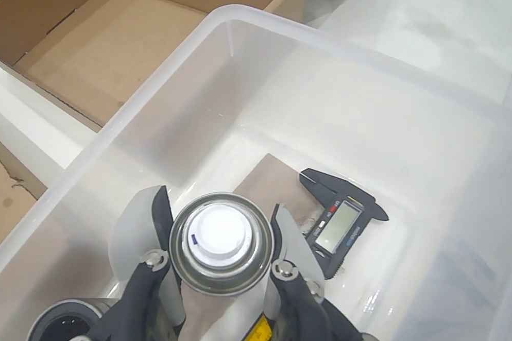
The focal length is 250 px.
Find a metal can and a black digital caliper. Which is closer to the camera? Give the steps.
Metal can: at (222, 239), depth ≈ 10.6 cm
Black digital caliper: at (350, 207), depth ≈ 18.1 cm
Comparison: 10.6 < 18.1
Answer: metal can
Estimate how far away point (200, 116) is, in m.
0.176
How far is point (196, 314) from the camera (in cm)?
18.4
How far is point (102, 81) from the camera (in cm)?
28.1
